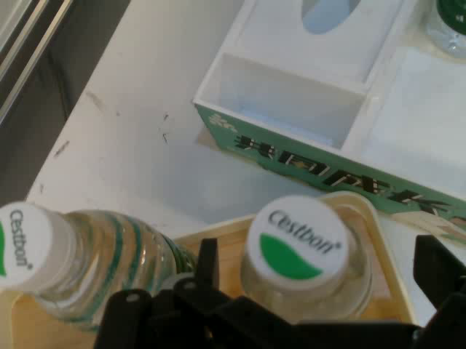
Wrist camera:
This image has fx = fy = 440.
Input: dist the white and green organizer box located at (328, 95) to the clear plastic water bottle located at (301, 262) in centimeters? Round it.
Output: 18
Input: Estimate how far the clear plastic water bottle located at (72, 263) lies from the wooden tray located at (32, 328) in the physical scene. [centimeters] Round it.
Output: 22
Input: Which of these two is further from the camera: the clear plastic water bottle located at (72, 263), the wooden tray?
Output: wooden tray
